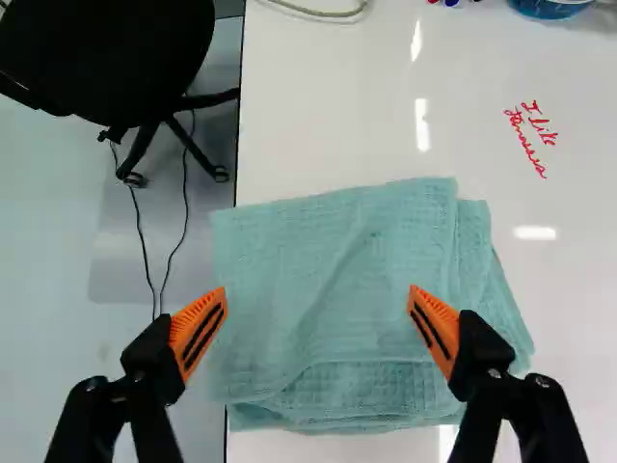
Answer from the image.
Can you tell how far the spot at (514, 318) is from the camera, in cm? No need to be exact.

20 cm

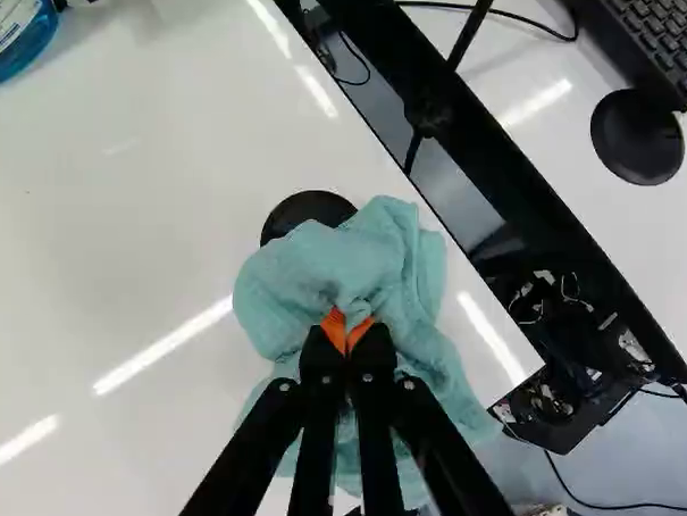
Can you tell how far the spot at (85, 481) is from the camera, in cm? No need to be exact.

20 cm

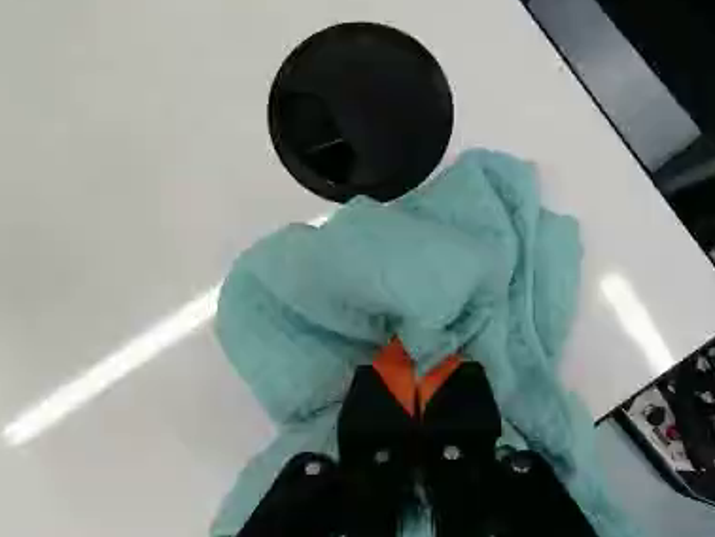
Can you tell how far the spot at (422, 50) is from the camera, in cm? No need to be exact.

22 cm

